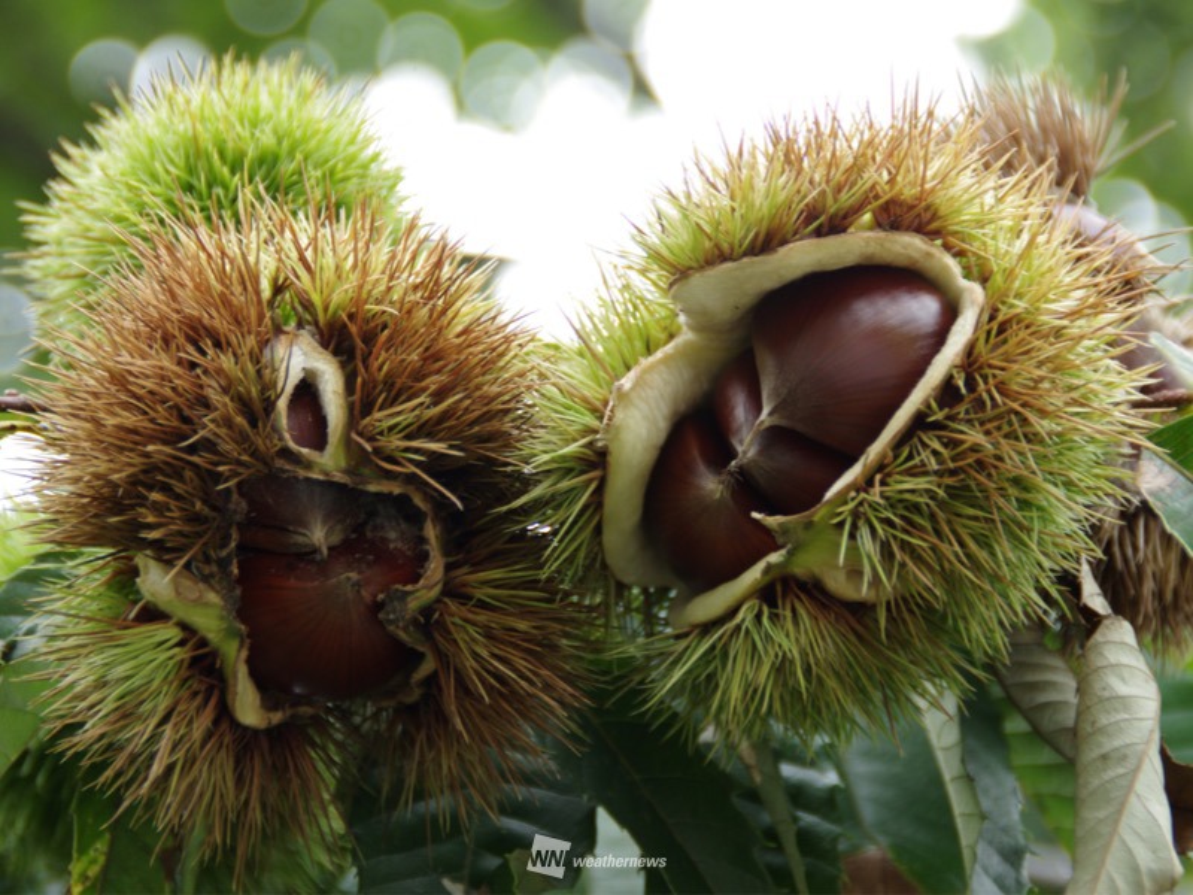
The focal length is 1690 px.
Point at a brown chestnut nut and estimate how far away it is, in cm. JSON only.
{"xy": [846, 351], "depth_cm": 21.0}
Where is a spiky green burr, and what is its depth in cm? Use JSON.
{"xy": [297, 525], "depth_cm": 20.8}
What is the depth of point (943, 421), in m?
0.204
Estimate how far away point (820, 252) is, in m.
0.213
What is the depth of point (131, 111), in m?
0.260
